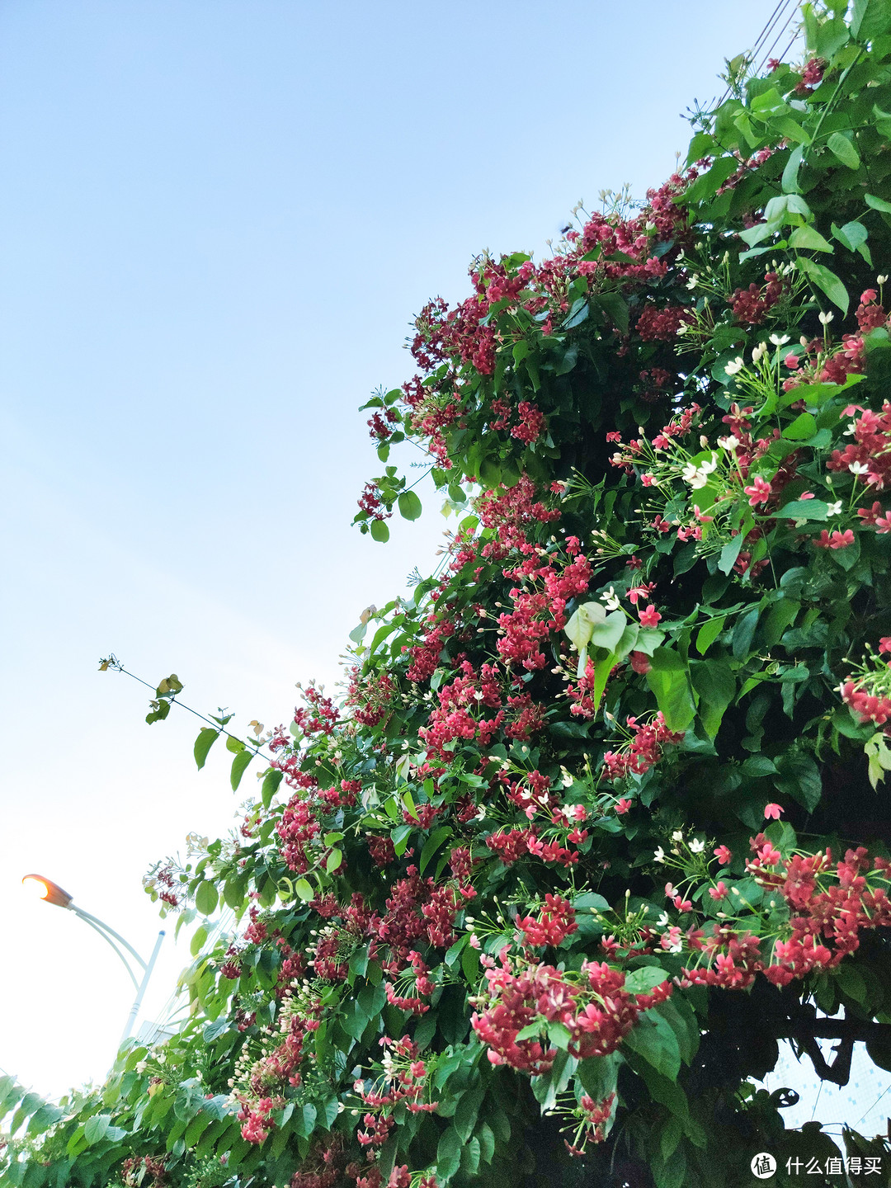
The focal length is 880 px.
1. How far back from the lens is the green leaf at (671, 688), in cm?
about 96.7 centimeters
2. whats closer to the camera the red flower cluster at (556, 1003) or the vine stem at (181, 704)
the red flower cluster
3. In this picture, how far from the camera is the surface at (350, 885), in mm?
about 1525 millimeters
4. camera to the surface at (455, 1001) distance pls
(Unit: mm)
about 1305 millimeters
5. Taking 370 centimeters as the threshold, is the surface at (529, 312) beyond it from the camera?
no
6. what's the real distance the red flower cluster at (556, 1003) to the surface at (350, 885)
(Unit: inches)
about 27.9 inches
